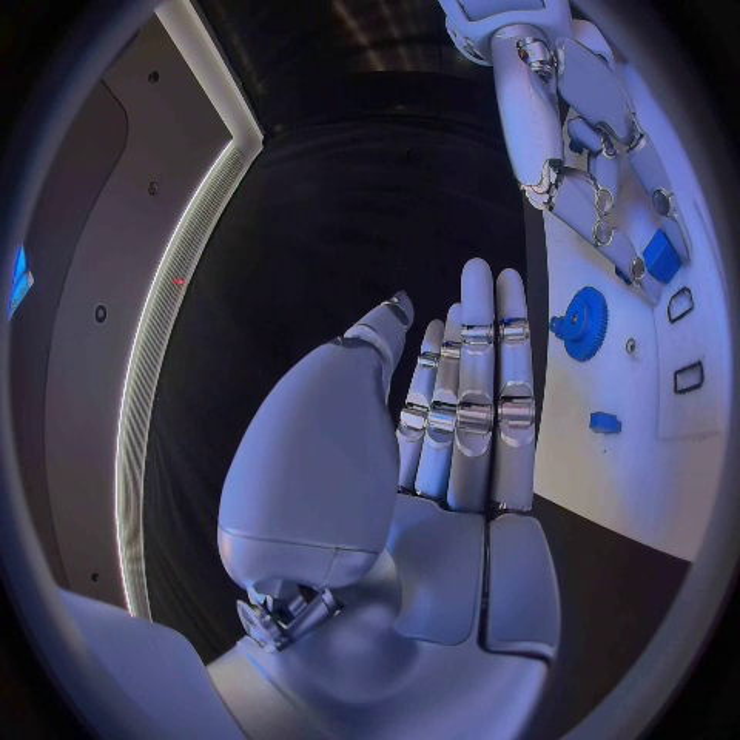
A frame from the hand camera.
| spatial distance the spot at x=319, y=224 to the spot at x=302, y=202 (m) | 0.176 |
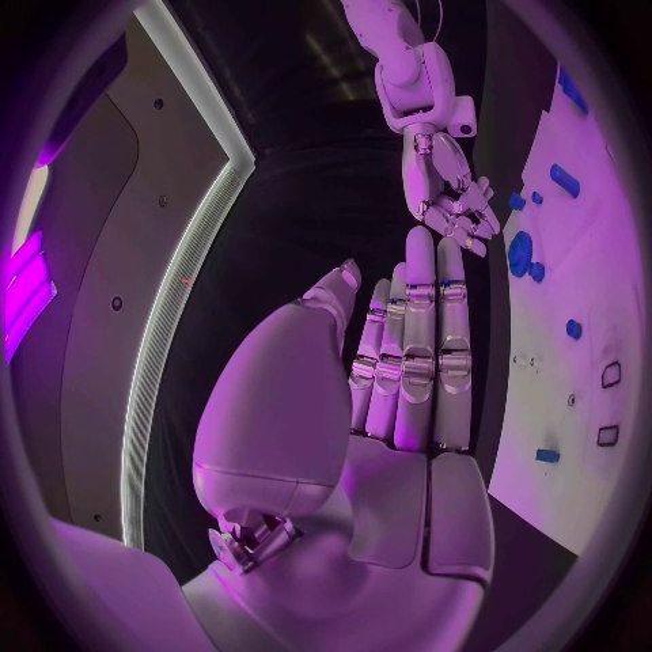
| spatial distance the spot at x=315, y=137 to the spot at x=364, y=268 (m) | 0.999 |
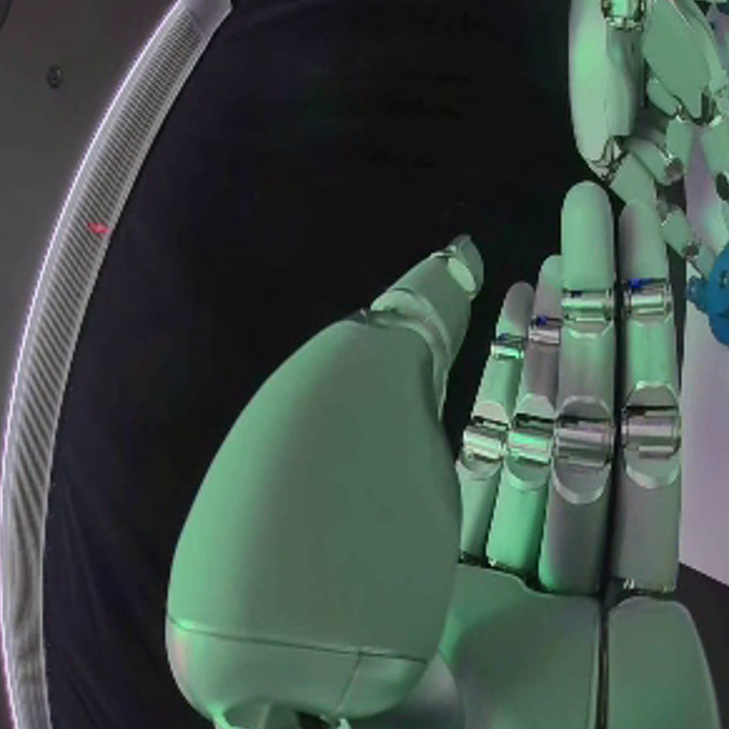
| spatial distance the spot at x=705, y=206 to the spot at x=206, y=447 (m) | 0.866 |
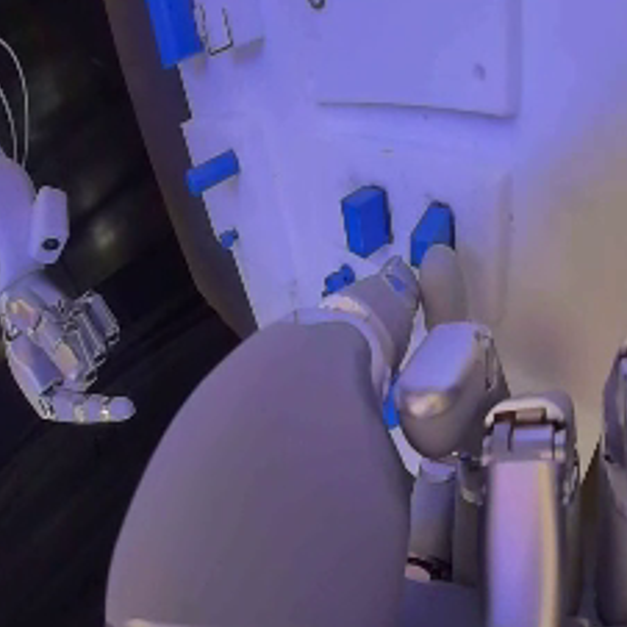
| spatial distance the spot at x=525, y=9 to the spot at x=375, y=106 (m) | 0.076 |
